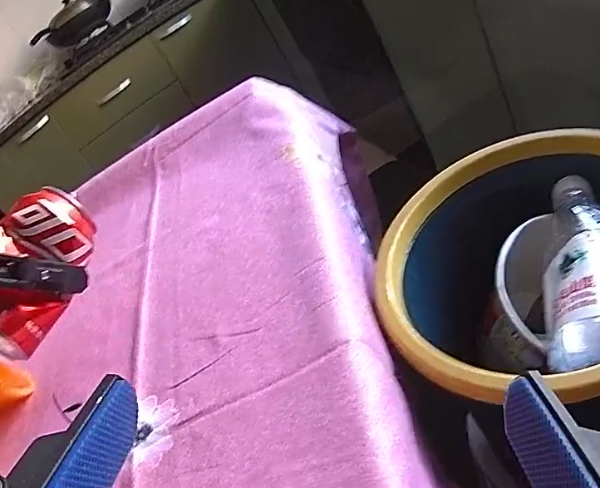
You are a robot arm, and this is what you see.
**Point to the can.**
(49, 223)

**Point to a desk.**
(269, 448)

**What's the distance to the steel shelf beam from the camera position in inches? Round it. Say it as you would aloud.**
not in this picture

